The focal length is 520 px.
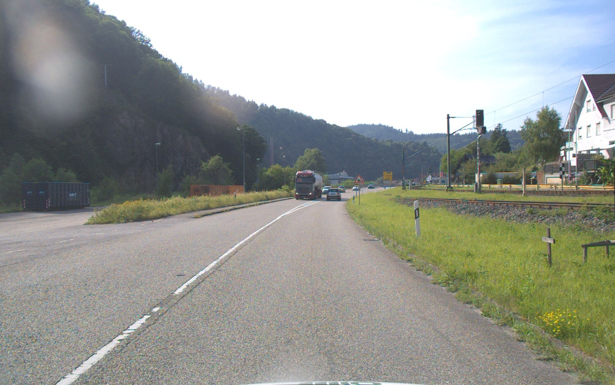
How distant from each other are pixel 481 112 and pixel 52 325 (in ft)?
133

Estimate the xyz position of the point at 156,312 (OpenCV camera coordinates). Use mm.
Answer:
(-1948, 1461, 6457)

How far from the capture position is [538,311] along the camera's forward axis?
588 cm

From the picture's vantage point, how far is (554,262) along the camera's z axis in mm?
8975

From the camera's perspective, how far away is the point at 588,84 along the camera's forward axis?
57.4m

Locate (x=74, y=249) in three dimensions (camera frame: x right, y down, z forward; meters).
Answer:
(-5.94, 1.43, 12.92)

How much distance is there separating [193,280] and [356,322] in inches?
143

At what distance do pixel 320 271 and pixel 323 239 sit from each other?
6.35 m

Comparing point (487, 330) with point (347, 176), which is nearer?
point (487, 330)

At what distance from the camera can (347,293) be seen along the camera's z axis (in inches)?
307

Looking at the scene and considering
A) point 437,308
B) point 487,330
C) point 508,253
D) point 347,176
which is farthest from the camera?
point 347,176

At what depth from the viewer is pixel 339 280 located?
8.99 meters

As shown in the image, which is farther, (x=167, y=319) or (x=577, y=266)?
(x=577, y=266)

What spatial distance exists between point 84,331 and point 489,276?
585 cm

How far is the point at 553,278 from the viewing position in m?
7.72

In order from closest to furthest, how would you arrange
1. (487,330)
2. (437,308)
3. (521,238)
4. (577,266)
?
(487,330) → (437,308) → (577,266) → (521,238)

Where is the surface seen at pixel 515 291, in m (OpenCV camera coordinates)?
(2.70, 1.30, 6.90)

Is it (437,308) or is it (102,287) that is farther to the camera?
(102,287)

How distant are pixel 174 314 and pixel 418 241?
25.9 ft

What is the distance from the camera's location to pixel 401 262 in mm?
11149

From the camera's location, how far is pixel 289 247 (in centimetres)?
1387

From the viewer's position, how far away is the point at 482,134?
136ft

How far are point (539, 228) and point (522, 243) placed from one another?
3134 millimetres
